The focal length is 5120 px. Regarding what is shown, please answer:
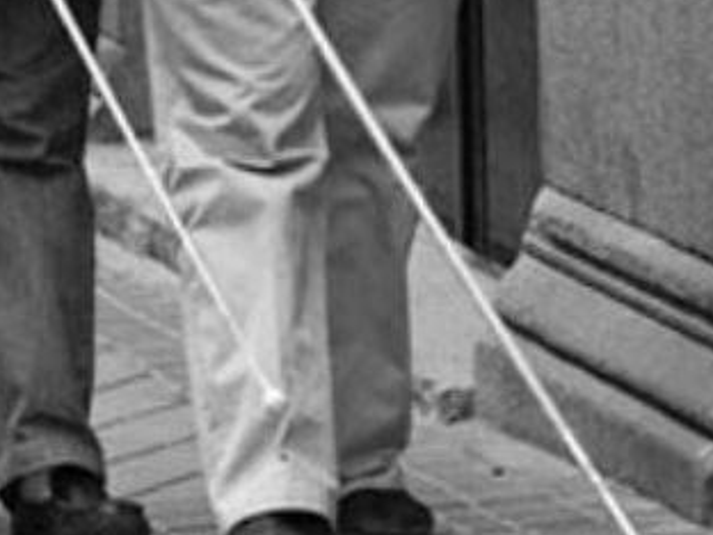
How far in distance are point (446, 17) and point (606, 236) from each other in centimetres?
94

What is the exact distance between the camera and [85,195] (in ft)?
22.9

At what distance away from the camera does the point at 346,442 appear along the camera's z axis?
692cm

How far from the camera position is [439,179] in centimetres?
905

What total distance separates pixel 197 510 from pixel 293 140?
2.88ft

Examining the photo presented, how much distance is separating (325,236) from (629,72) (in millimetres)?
854

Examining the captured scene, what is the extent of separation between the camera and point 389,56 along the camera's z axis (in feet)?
21.9

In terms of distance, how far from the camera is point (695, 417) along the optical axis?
723 cm

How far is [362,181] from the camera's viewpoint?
22.2ft

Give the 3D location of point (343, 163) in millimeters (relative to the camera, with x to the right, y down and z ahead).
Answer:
(-17, -137, 6761)

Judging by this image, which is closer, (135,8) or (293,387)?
(293,387)

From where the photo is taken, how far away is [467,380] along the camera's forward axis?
8.02 metres

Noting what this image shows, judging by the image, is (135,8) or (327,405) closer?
(327,405)

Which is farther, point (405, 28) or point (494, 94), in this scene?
point (494, 94)

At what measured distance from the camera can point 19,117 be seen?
6.85 metres

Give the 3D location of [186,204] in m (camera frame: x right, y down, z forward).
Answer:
(-0.22, -0.08, 6.55)

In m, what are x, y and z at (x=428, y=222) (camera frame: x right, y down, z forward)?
(0.09, -0.05, 6.16)

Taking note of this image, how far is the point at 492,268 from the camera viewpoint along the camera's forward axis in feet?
29.0

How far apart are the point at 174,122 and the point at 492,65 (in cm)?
227

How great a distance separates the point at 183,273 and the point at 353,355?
0.34 m

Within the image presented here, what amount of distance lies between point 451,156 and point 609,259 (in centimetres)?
142
